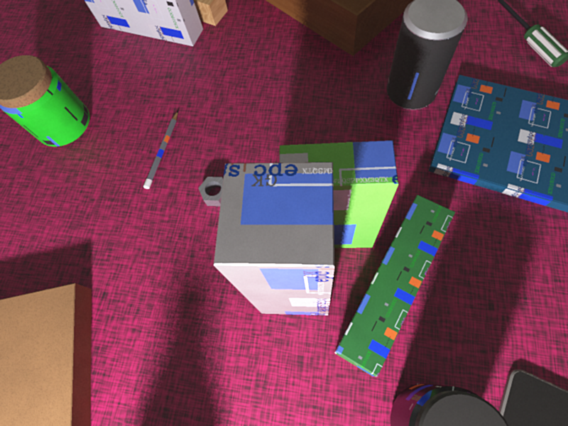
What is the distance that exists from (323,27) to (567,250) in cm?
42.5

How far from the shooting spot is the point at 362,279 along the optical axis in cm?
41.8

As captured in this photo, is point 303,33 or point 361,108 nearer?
point 361,108

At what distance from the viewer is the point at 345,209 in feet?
1.088

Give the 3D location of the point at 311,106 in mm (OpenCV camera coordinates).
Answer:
(38, -146, 516)

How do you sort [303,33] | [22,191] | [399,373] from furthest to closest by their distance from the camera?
[303,33], [22,191], [399,373]

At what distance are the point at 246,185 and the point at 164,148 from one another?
302 millimetres

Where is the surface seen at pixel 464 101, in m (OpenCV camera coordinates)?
(0.231, -0.143, 0.480)

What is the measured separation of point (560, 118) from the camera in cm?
45.8

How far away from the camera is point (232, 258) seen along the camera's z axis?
22.5 centimetres

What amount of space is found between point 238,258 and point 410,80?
0.343 metres

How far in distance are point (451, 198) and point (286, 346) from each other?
25.7 cm

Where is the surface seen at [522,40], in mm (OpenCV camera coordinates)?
(336, -244, 529)

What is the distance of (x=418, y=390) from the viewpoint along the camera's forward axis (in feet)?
1.057

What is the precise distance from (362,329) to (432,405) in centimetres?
9.8

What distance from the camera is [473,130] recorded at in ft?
1.517

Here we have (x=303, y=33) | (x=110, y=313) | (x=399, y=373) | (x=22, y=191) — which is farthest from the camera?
(x=303, y=33)

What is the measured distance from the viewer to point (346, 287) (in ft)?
1.364

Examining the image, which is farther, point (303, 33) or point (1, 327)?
point (303, 33)

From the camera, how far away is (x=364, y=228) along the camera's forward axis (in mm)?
376

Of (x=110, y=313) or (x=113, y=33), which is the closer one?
(x=110, y=313)

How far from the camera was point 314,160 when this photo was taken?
299 mm

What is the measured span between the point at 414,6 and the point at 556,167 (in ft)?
0.807
